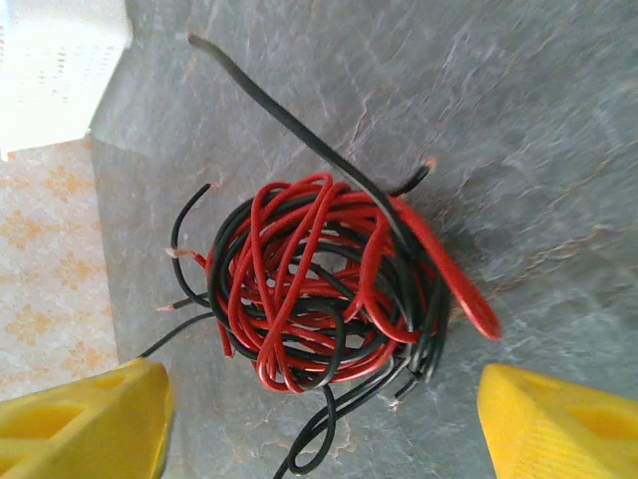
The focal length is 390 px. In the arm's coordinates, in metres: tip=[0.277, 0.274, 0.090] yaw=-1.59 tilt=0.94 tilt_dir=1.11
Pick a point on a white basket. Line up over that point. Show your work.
White basket: at (63, 47)
Spot straight below the gripper: (426, 344)
Gap right in the image ≈ -0.374 m
Gap up in the image ≈ 0.183 m
Image right, in the arm's axes = (cos(yaw), sin(yaw)) = (cos(-1.59), sin(-1.59)) = (-0.019, -1.000)
Image up, in the arm's axes = (-sin(yaw), cos(yaw)) = (1.000, -0.019)
Move = gap right · image right + gap up · image up = -0.374 · (-0.019, -1.000) + 0.183 · (1.000, -0.019) = (0.190, 0.371) m
Target = tip + move = (0.277, 0.274) + (0.190, 0.371) = (0.467, 0.645) m
Length of the move = √(0.190² + 0.371²) = 0.417 m
Lined up already (within 0.02 m)? 0.417 ≥ 0.02, so no
